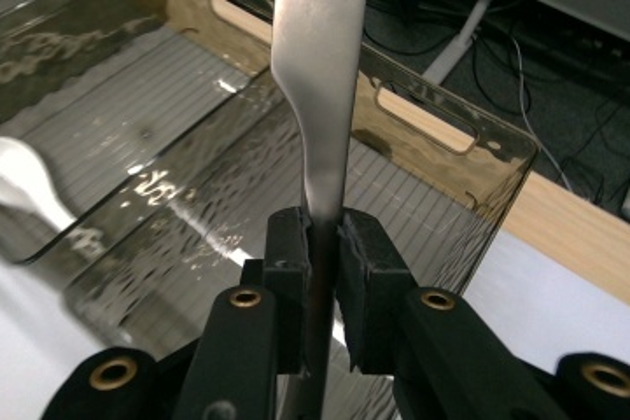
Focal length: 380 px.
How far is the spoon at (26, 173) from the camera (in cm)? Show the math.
Actual size ~ 4.2 cm
Opposite edges: (11, 205), (37, 154)
Size in the image = sqrt((37 - 11)**2 + (205 - 154)**2) = 57 px
Distance from the camera = focal length * actual size / size in the image = 380 * 4.2 / 57 = 28.0 cm
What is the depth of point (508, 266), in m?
0.28
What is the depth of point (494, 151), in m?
0.27
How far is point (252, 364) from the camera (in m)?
0.06
